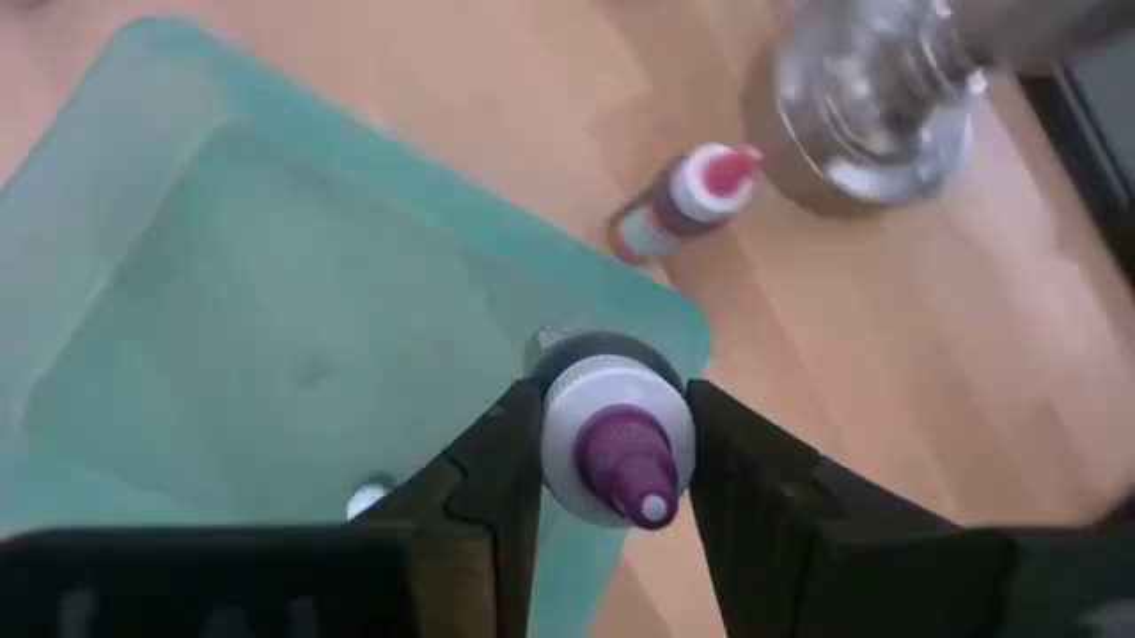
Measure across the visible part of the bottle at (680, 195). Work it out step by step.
True size ≈ 3.0 cm
Endpoints: (664, 173), (707, 231)
Size in the image = √((707 - 664)² + (231 - 173)²) = 72 px
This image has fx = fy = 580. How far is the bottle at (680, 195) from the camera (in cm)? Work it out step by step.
Distance from the camera = focal length × true size / size in the image = 580 × 3.0 / 72 = 24.2 cm
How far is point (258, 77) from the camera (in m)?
0.279
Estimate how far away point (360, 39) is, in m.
0.292
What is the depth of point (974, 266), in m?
0.362
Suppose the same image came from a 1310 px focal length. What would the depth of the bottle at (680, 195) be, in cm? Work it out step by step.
Distance from the camera = focal length × true size / size in the image = 1310 × 3.0 / 72 = 54.6 cm
